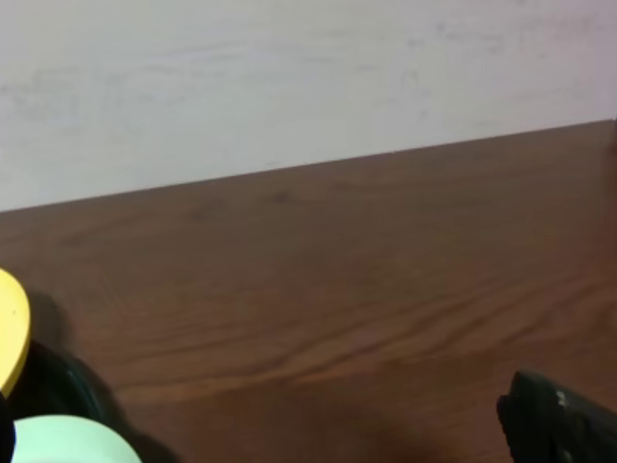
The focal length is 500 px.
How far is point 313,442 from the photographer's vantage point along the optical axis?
0.286m

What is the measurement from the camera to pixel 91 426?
0.237m

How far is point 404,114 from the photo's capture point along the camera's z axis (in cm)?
64.9

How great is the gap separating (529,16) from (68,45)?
0.533 m

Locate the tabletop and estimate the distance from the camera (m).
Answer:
(374, 272), 0.432 m

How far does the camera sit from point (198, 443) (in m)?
0.284

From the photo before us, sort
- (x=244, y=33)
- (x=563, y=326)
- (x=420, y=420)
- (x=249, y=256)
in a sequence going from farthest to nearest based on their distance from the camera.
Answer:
(x=244, y=33), (x=249, y=256), (x=563, y=326), (x=420, y=420)

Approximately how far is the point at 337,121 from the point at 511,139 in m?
0.233

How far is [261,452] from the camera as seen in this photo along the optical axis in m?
0.280

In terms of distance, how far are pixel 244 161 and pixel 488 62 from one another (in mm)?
322

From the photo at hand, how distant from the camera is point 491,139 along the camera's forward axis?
68.8 cm

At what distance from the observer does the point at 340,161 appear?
0.650 metres

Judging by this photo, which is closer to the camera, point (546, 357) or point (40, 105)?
point (546, 357)

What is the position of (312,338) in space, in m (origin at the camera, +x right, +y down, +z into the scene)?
(0.002, 0.077, 0.362)

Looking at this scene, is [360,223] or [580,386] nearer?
[580,386]

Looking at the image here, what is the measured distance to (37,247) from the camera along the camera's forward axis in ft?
1.593

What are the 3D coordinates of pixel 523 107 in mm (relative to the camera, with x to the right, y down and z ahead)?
(276, -161, 690)

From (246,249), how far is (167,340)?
13.5cm
